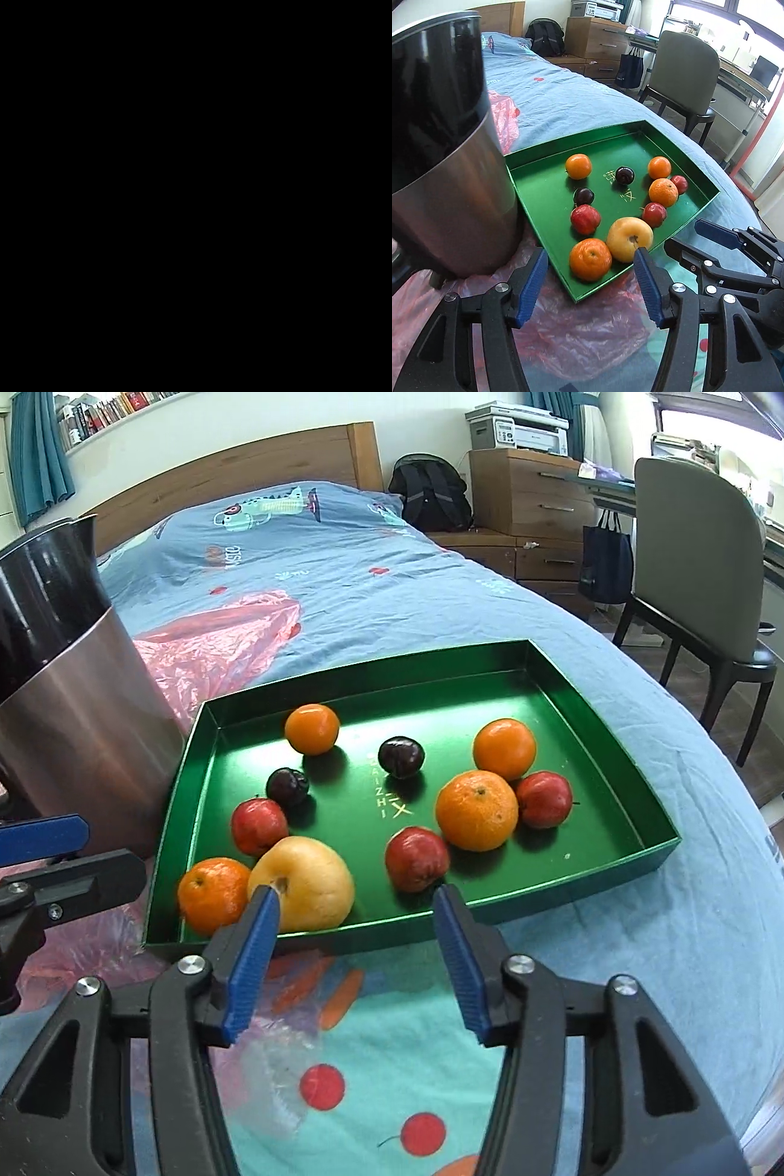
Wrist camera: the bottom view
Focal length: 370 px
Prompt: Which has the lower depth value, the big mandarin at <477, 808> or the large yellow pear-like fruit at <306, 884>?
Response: large yellow pear-like fruit

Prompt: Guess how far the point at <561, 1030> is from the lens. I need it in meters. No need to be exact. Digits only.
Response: 0.05

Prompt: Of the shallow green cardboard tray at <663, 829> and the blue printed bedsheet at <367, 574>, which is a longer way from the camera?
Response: blue printed bedsheet

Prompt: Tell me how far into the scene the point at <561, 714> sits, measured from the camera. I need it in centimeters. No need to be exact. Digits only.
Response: 27

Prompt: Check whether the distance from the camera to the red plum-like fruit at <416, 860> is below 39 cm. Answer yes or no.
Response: yes

